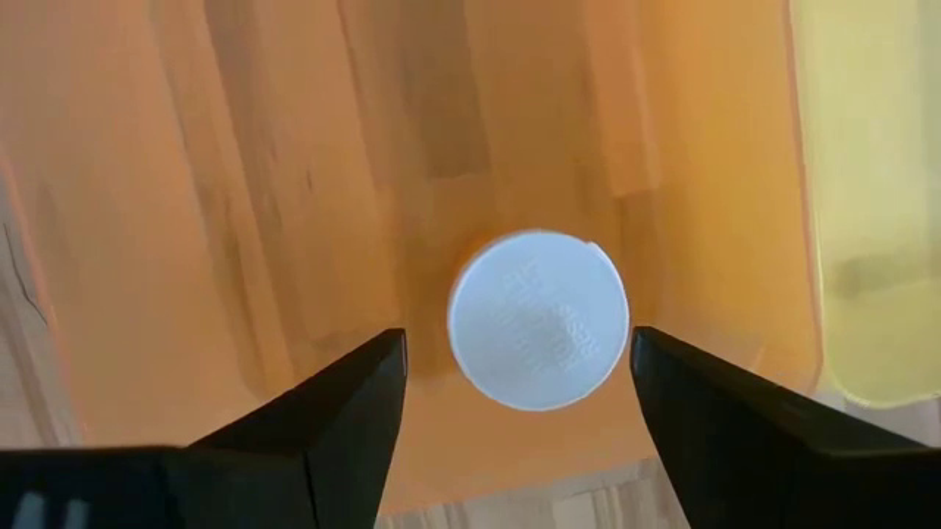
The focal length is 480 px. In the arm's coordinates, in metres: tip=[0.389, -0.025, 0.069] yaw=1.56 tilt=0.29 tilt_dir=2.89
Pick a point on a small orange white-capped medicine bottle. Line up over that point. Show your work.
Small orange white-capped medicine bottle: at (537, 318)
Going straight down, the gripper lands at: (525, 345)
Offset right in the picture ≈ 0.003 m
Offset up in the picture ≈ 0.006 m
Picture right, in the arm's axes = (cos(yaw), sin(yaw)) = (cos(1.56), sin(1.56)) = (0.011, 1.000)
Picture up, in the arm's axes = (-sin(yaw), cos(yaw)) = (-1.000, 0.011)
Move = offset right × picture right + offset up × picture up = 0.003 × (0.011, 1.000) + 0.006 × (-1.000, 0.011) = (-0.006, 0.003) m
New position = tip + move = (0.389, -0.025) + (-0.006, 0.003) = (0.383, -0.022) m
Distance to move = √((-0.006)² + 0.003²) = 0.007 m
Already lined up (within 0.02 m)? 0.007 < 0.02, so yes
